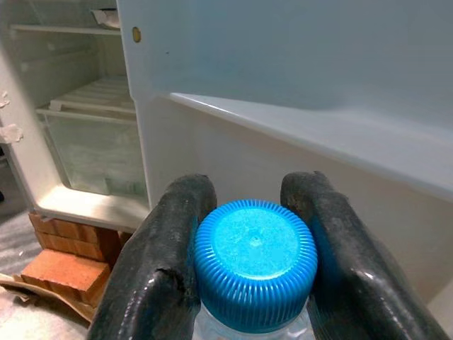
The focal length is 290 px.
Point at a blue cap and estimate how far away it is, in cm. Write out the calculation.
Position in the image: (257, 258)
Opposite edges: (195, 266), (316, 266)
Apparent size = 316 − 195 = 121 px
Real size ≈ 2.8 cm
Distance from the camera = focal length × real size ÷ apparent size = 290 × 2.8 ÷ 121 = 6.7 cm
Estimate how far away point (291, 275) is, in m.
0.063
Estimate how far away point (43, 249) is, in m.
0.845
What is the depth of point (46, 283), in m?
0.764
